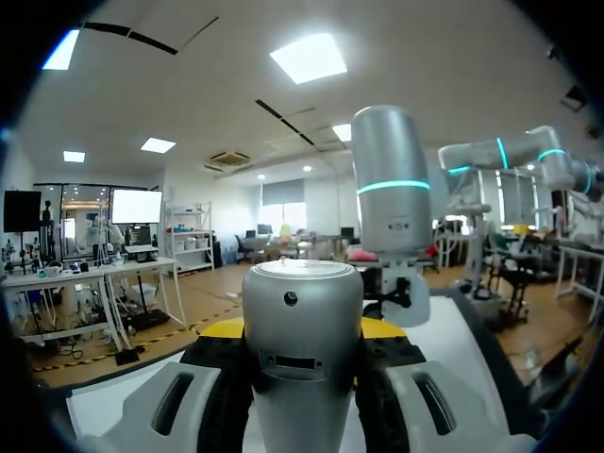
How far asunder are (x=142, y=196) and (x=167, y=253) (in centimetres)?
287.3

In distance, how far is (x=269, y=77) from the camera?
1649 millimetres

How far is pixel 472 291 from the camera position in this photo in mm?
1524

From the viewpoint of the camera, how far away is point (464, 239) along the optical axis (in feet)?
11.192

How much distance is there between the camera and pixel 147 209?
1648mm

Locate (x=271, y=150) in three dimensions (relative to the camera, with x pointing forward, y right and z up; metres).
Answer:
(3.883, -0.737, 1.731)

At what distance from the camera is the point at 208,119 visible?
7.585 ft

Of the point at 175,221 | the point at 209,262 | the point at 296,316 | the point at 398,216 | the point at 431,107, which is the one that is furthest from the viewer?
the point at 209,262

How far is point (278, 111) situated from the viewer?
7.904 ft

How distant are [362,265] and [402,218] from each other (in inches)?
58.34

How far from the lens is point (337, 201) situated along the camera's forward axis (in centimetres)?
523.8

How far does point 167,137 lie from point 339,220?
4431 millimetres

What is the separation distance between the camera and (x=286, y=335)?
0.070 m

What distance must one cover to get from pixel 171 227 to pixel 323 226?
3.861 m

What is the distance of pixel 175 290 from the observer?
2.868m

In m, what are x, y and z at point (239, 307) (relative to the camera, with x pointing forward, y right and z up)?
(2.456, -0.905, -0.993)

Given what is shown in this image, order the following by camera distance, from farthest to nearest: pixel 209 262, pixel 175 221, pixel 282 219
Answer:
pixel 282 219
pixel 209 262
pixel 175 221

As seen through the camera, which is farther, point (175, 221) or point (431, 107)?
point (175, 221)

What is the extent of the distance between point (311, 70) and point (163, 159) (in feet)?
12.116

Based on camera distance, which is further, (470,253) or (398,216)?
(470,253)

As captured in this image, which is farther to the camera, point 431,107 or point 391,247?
point 431,107

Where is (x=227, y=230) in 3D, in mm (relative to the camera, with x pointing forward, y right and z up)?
(5558, -2307, 77)

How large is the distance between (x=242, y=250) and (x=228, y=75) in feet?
15.727
